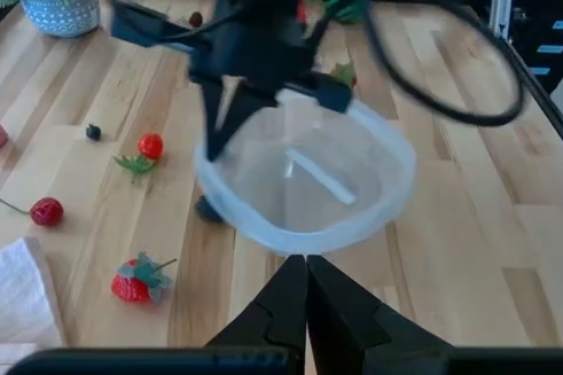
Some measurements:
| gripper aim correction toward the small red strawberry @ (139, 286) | left by 4.5 inches, down by 3.6 inches |
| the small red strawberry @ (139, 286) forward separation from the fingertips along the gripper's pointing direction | 5.6 inches |
